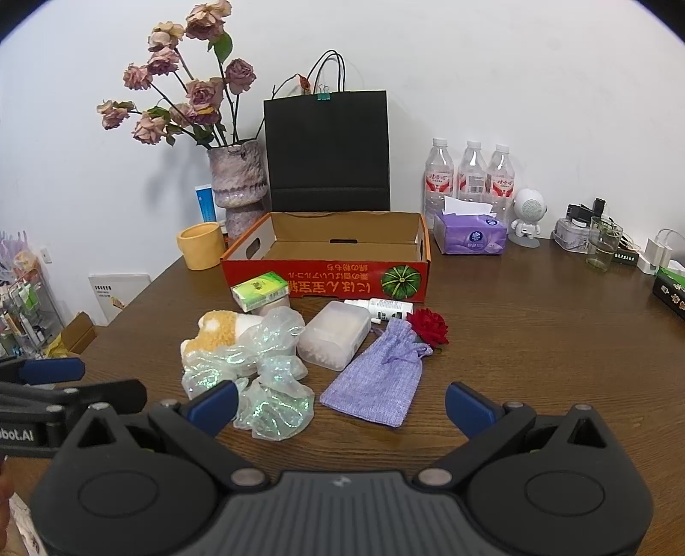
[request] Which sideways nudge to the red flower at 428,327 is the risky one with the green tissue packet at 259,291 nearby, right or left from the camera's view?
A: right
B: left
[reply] B
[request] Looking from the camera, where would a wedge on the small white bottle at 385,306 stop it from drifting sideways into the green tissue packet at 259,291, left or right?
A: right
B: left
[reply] B
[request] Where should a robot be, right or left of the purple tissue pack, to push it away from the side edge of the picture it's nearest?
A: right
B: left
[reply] A
